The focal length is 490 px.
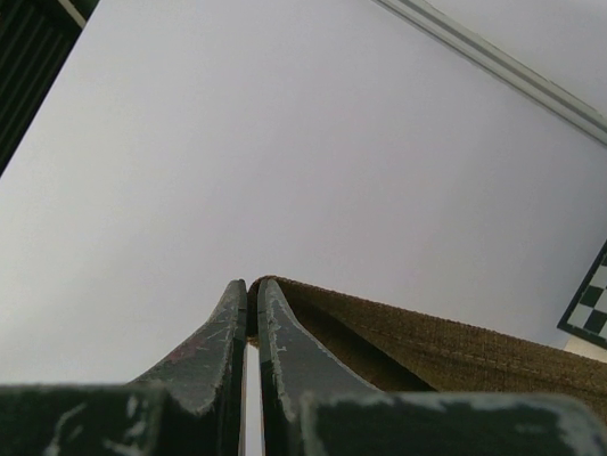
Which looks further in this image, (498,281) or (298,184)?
(498,281)

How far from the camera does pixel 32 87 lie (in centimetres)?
254.2

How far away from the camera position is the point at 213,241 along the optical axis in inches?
30.86

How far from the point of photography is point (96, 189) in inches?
29.53

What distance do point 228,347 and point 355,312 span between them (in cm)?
7.6

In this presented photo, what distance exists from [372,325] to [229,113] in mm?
660

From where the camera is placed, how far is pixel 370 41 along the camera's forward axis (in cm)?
79.5

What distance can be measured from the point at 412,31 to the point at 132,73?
453 mm

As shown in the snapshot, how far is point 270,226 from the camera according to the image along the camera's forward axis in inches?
31.34

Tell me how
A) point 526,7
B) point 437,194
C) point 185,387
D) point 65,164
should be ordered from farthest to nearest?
1. point 437,194
2. point 65,164
3. point 526,7
4. point 185,387

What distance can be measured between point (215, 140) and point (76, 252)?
282 mm

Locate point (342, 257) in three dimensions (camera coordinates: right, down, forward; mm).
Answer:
(61, 47, 820)

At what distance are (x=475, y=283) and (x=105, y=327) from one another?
618 mm

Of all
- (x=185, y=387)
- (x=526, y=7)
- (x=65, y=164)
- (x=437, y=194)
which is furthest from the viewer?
(x=437, y=194)

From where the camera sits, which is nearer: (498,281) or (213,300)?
(213,300)

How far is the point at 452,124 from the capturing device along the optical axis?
32.55 inches

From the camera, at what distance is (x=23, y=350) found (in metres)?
0.76

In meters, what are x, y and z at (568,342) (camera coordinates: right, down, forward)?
(0.430, 0.186, 0.832)

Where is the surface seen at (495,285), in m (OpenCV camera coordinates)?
(0.326, 0.098, 0.864)

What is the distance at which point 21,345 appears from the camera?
75.5cm

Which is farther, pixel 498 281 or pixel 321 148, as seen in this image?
pixel 498 281

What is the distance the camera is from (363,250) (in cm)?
82.4

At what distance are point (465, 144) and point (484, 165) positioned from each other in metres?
0.05
